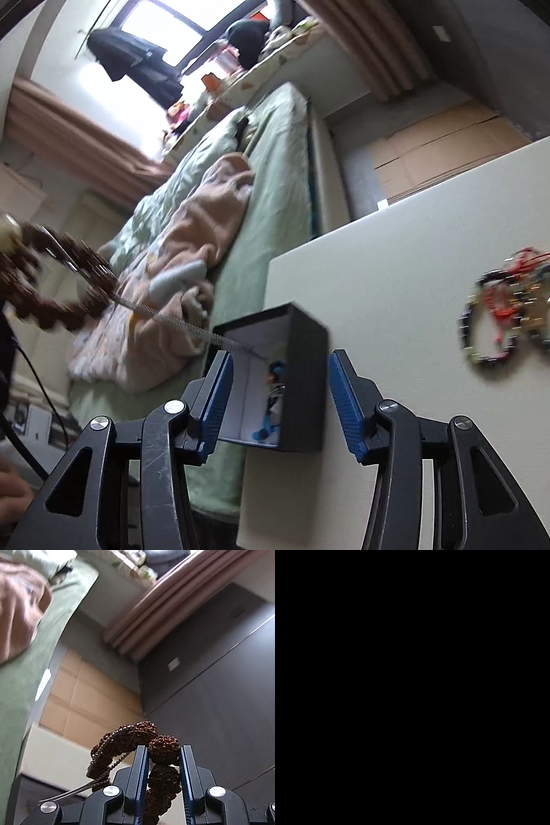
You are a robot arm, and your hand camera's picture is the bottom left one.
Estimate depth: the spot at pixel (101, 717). ~116.7 cm
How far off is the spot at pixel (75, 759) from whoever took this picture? ~35.6 cm
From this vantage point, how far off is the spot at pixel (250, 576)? ~134.7 cm
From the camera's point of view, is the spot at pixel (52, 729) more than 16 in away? yep
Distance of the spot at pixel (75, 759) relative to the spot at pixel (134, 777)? ~30.4 cm
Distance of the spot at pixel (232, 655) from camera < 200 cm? yep
